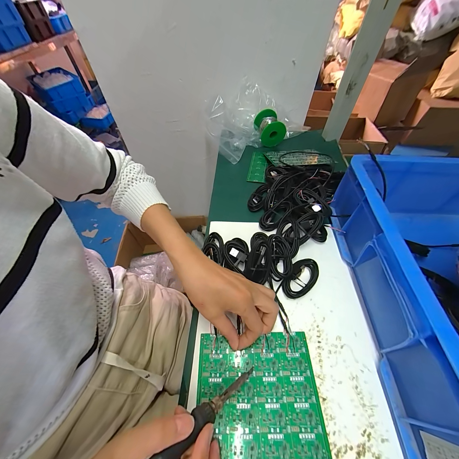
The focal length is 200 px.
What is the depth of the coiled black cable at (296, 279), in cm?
31.2
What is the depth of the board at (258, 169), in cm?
49.9
